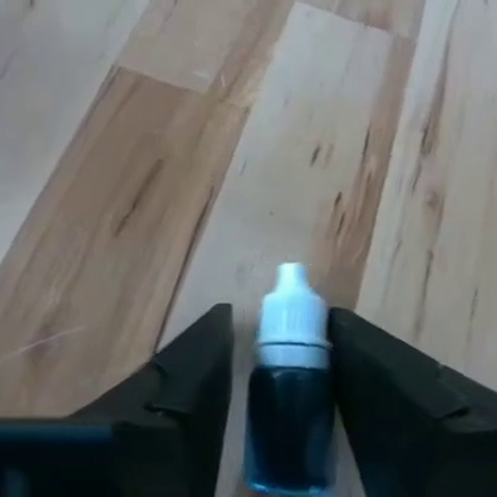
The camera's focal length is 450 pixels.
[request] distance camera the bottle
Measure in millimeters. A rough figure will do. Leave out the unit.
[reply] 84
